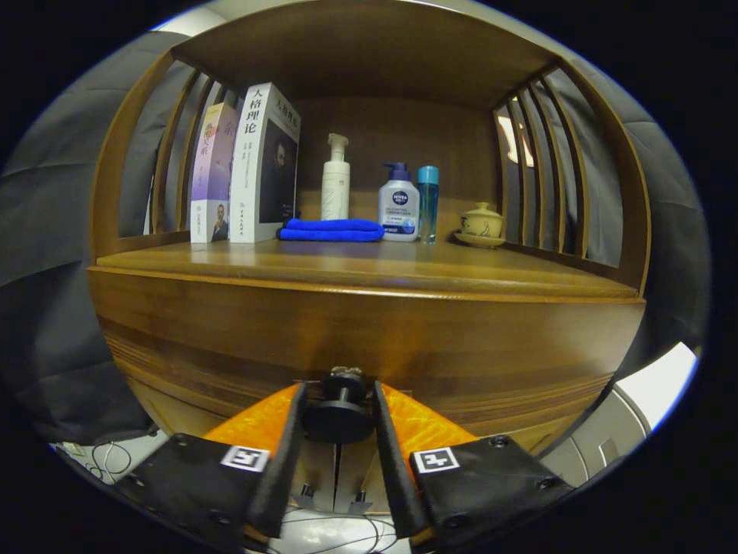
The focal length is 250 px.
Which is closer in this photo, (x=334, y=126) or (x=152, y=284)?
(x=152, y=284)

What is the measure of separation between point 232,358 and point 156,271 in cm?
9.2

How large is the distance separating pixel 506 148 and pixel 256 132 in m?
0.47

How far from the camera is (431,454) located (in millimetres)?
61

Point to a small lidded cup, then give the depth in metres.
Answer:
(482, 223), 0.357 metres

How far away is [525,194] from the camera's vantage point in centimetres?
35.0

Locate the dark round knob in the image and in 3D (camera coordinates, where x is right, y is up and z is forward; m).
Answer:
(339, 415), at (-0.013, -0.079, 0.107)

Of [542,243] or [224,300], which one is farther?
[542,243]

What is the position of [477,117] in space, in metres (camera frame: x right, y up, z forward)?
(0.253, 0.411, 0.414)

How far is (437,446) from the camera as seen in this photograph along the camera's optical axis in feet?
0.23

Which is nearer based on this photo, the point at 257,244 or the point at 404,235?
the point at 257,244

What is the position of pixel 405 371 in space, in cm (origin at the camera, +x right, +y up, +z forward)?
(2.3, -6.4, 14.1)

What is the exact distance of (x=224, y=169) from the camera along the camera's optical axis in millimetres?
273

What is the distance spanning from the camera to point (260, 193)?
27.4 cm

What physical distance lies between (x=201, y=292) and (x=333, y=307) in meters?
0.09

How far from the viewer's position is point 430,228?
378 mm

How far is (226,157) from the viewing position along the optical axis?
270 millimetres

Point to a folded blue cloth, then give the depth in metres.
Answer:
(331, 226), 0.313 metres

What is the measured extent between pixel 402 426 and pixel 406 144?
514mm

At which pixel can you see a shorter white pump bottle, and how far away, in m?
(398,204), 0.345 m

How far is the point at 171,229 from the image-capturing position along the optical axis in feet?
0.88

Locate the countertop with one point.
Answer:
(364, 265)
